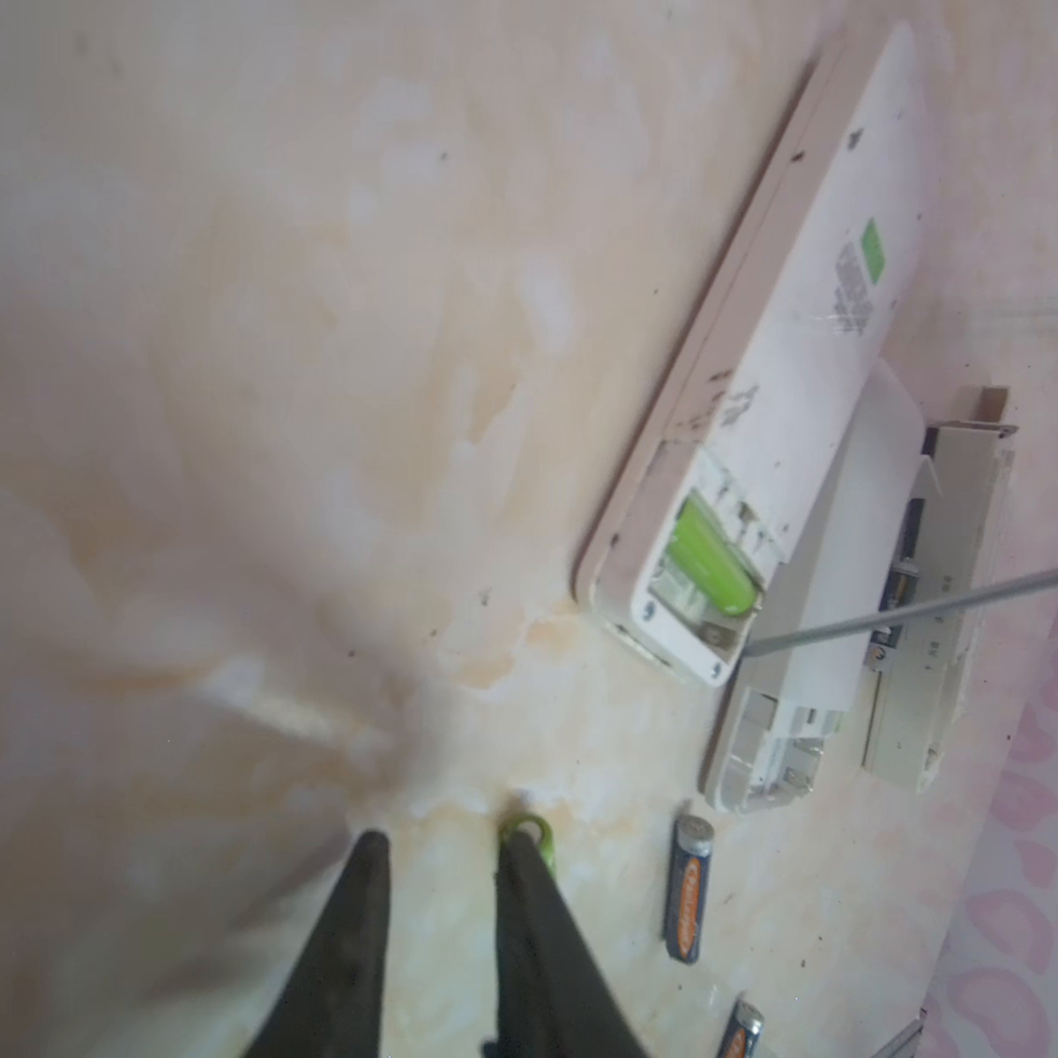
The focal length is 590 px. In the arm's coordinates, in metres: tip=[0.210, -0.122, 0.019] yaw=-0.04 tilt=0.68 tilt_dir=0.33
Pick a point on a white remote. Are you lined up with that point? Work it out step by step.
White remote: pixel (809, 350)
Going straight down, the gripper lands at: (388, 821)
Error right in the image ≈ 0.097 m
Error up in the image ≈ 0.077 m
Image right, in the arm's axes = (cos(yaw), sin(yaw)) = (cos(-0.04), sin(-0.04)) = (0.999, -0.040)
Image up, in the arm's axes = (-sin(yaw), cos(yaw)) = (0.040, 0.999)
Move = error right × image right + error up × image up = 0.097 × (0.999, -0.040) + 0.077 × (0.040, 0.999) = (0.100, 0.073) m
New position = tip + move = (0.210, -0.122) + (0.100, 0.073) = (0.310, -0.049) m
Distance to move = √(0.100² + 0.073²) = 0.124 m
Lined up (within 0.02 m)? 0.124 ≥ 0.02, so no
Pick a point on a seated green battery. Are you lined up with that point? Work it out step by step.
Seated green battery: pixel (712, 562)
Going straight down, the gripper lands at: (388, 821)
Error right in the image ≈ 0.074 m
Error up in the image ≈ 0.035 m
Image right, in the arm's axes = (cos(yaw), sin(yaw)) = (cos(-0.04), sin(-0.04)) = (0.999, -0.040)
Image up, in the arm's axes = (-sin(yaw), cos(yaw)) = (0.040, 0.999)
Move = error right × image right + error up × image up = 0.074 × (0.999, -0.040) + 0.035 × (0.040, 0.999) = (0.075, 0.032) m
New position = tip + move = (0.210, -0.122) + (0.075, 0.032) = (0.285, -0.090) m
Distance to move = √(0.075² + 0.032²) = 0.082 m
Lined up (within 0.02 m)? 0.082 ≥ 0.02, so no
